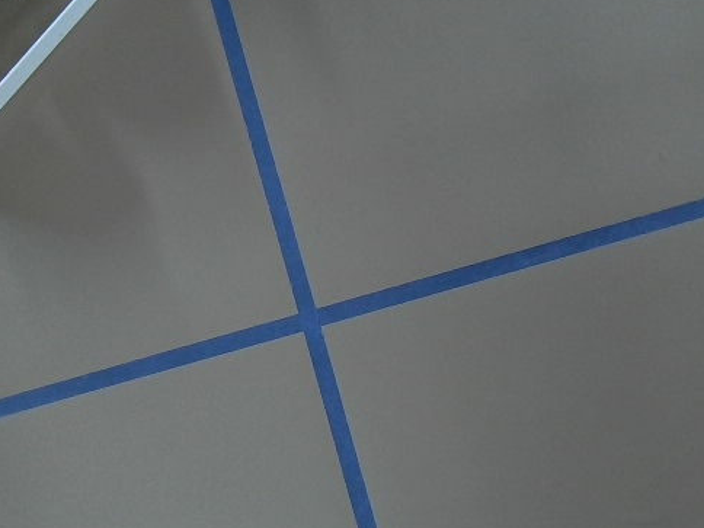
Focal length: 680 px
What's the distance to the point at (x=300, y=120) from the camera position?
around 37.3 centimeters

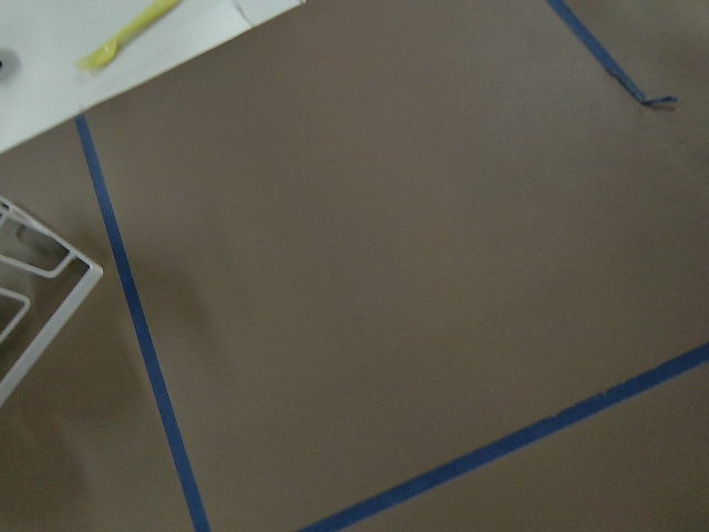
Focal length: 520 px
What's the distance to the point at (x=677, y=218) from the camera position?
around 34.0 centimeters

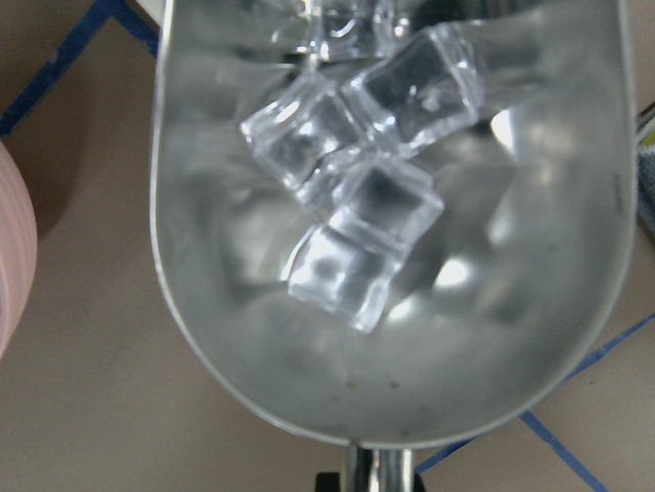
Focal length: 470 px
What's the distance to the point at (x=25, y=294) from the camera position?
around 23.2 centimeters

